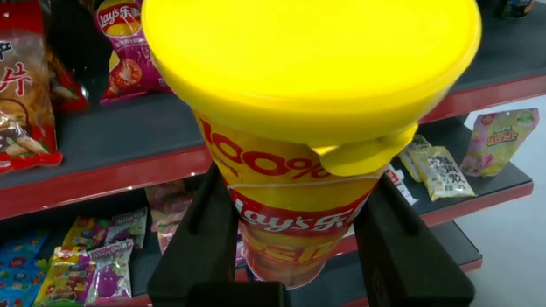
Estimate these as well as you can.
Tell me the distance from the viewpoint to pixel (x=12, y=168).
Approximately 15.3 inches.
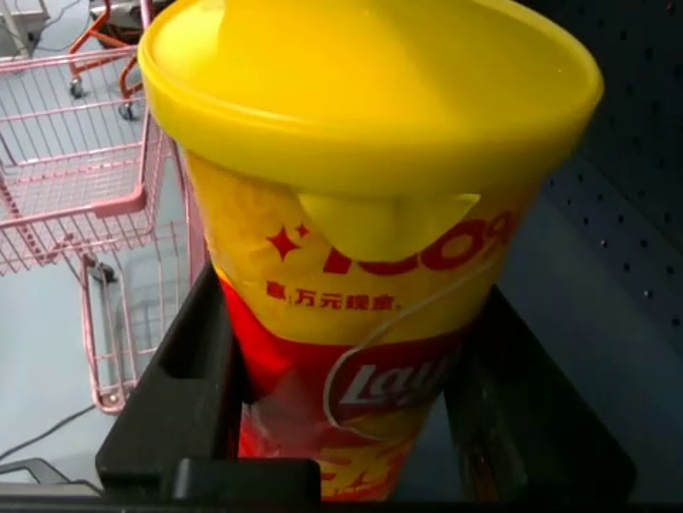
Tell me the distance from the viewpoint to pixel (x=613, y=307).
Approximately 13.8 inches.
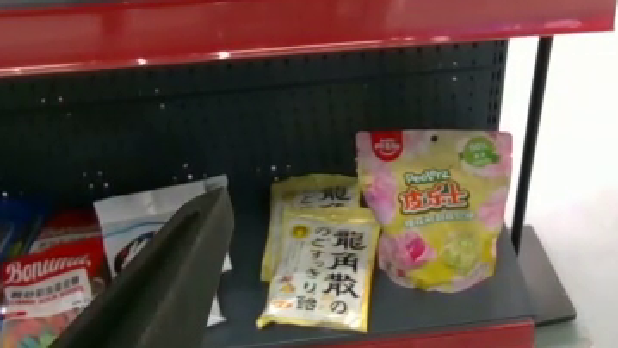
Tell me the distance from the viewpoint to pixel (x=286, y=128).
Approximately 33.4 inches.
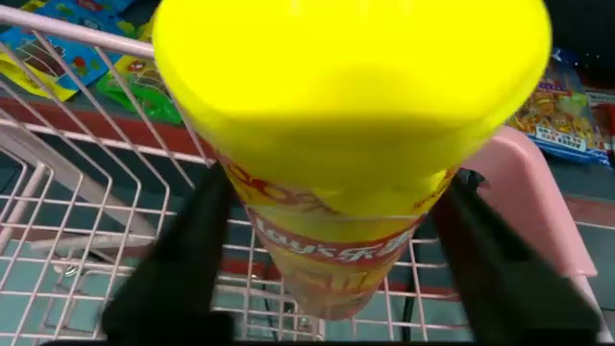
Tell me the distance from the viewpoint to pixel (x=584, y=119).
Approximately 18.3 inches.
